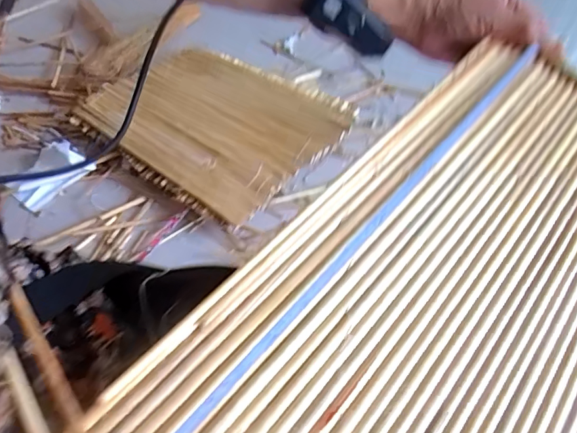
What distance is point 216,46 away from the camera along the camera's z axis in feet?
4.119

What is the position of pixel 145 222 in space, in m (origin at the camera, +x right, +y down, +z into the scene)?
(-0.265, 0.010, 0.871)

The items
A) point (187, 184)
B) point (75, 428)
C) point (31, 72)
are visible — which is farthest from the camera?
point (31, 72)

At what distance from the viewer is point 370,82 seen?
3.662 ft

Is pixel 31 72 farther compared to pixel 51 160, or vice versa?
pixel 31 72

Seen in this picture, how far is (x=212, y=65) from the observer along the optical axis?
3.657 feet

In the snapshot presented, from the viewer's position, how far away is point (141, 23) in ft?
3.965

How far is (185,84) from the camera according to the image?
1.060m

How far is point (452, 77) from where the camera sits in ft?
1.251

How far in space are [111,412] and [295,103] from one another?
2.898 feet

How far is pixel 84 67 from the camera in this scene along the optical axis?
113.4 cm

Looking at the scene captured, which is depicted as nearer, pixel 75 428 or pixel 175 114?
pixel 75 428

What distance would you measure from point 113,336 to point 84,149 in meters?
0.791

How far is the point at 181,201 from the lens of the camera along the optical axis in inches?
34.31

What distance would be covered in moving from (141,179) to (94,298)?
627mm

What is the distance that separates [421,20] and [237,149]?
1.948 feet

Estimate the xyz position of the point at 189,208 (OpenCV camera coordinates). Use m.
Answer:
(-0.182, -0.014, 0.867)

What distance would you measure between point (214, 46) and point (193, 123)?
0.373 meters

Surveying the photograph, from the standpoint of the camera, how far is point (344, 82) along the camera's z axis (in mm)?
1121

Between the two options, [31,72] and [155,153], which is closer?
[155,153]

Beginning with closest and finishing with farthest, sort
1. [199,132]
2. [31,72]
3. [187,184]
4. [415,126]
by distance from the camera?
[415,126] → [187,184] → [199,132] → [31,72]

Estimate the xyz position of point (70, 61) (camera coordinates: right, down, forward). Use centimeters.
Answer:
(-54.1, -38.5, 116.8)

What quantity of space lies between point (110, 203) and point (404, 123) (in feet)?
2.326
